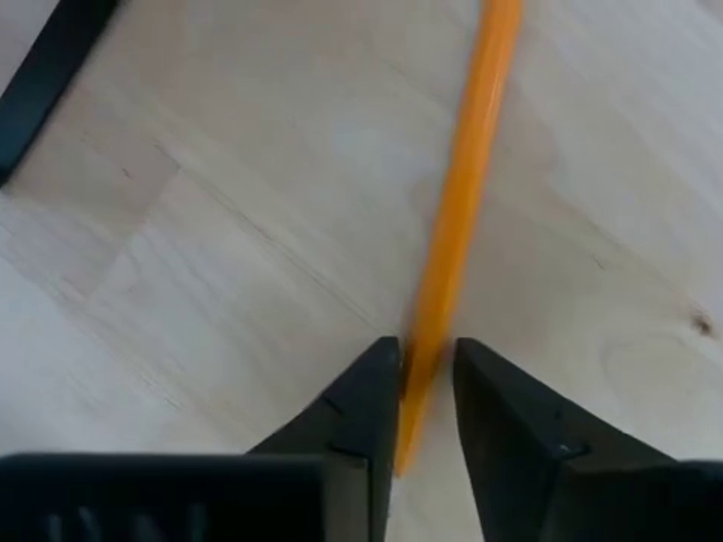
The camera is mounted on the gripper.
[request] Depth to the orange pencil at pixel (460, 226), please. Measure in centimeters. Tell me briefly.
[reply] It's roughly 10.3 cm from the lens.
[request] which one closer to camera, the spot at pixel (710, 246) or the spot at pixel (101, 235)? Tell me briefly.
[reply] The spot at pixel (710, 246) is closer to the camera.
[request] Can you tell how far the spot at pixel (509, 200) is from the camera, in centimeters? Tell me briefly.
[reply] Looks like 10.2 cm.
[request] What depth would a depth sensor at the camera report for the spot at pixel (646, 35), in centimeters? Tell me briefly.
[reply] Estimated at 9.5 cm.
